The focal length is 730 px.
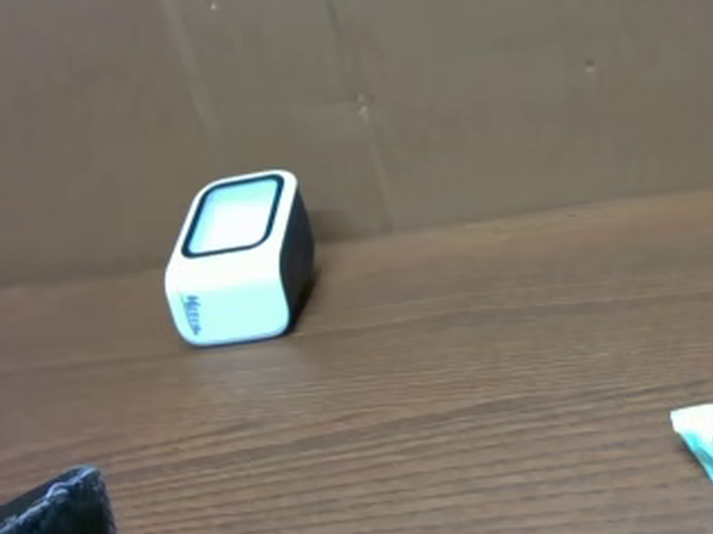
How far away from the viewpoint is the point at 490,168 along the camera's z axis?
622 millimetres

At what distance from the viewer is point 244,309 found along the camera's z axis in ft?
1.77

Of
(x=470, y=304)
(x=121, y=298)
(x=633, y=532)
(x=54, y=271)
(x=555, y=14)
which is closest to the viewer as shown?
(x=633, y=532)

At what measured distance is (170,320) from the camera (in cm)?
62.4

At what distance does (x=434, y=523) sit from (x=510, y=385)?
0.10 m

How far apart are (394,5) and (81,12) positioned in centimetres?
27.4

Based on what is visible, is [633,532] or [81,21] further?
[81,21]

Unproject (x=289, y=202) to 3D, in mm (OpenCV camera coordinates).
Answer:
(-49, -50, 570)

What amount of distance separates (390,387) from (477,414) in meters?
0.07

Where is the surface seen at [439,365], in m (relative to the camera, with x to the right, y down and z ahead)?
(0.054, 0.062, 0.459)

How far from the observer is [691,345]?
404 millimetres

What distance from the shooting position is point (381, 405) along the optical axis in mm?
439

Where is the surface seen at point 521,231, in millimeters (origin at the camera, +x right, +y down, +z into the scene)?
(141, -30, 600)

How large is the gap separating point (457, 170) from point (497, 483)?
33.8 centimetres

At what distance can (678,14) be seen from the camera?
20.73 inches

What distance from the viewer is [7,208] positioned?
0.77 metres

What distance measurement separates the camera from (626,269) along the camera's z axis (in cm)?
49.9

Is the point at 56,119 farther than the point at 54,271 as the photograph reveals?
No

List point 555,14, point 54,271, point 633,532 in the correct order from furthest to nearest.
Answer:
point 54,271 → point 555,14 → point 633,532

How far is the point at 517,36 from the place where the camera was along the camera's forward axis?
0.57 meters

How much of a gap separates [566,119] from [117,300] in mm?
432

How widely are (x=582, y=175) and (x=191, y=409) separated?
0.36m

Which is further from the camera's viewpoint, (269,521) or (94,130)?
(94,130)
